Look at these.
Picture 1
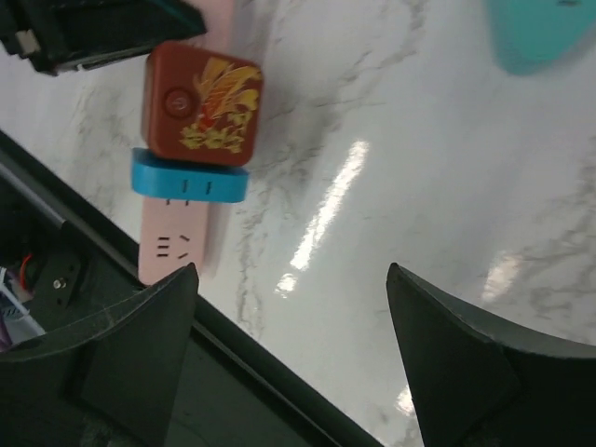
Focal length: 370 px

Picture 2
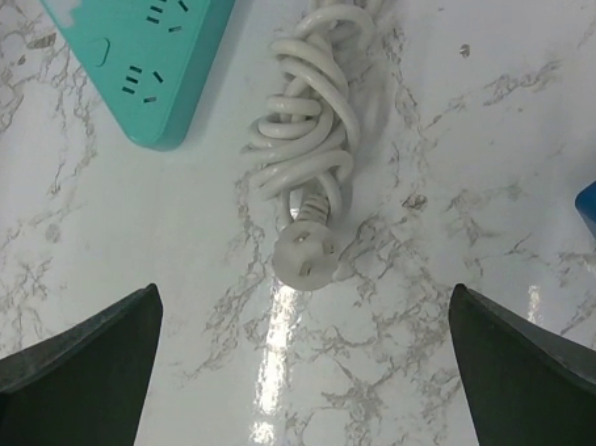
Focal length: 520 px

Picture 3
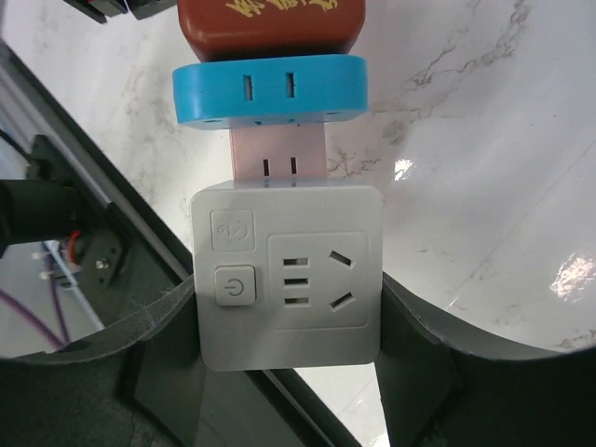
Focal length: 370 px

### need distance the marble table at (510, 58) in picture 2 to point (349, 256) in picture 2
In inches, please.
5.2 inches

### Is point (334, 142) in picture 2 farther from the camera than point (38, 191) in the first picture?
nope

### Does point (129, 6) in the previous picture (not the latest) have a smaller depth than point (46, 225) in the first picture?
yep

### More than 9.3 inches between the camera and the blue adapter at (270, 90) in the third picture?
nope

